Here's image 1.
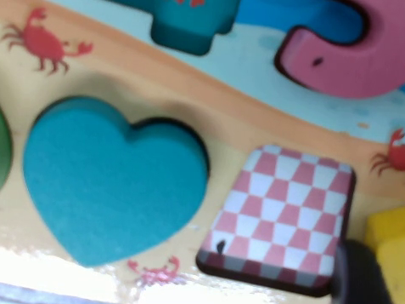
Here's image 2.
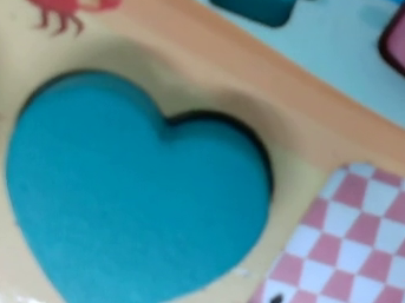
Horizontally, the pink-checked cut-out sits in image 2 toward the right.
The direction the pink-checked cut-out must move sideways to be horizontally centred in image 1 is left.
